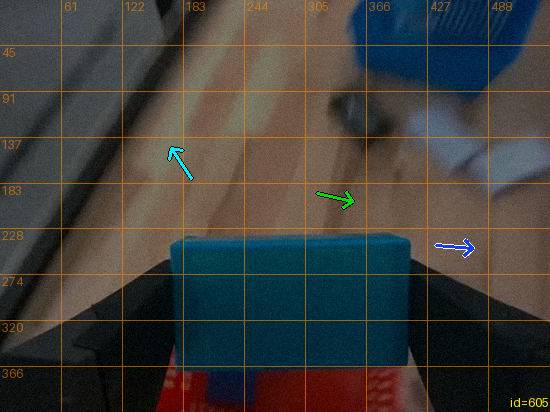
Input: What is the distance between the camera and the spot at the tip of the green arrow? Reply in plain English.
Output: The spot at the tip of the green arrow lies at roughly 13.3 in from the camera.
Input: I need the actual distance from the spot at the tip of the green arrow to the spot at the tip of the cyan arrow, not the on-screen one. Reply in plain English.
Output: The spot at the tip of the cyan arrow lies at a distance from the spot at the tip of the green arrow of about 7.6 in.
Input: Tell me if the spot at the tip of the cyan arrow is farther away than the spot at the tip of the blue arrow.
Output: Yes.
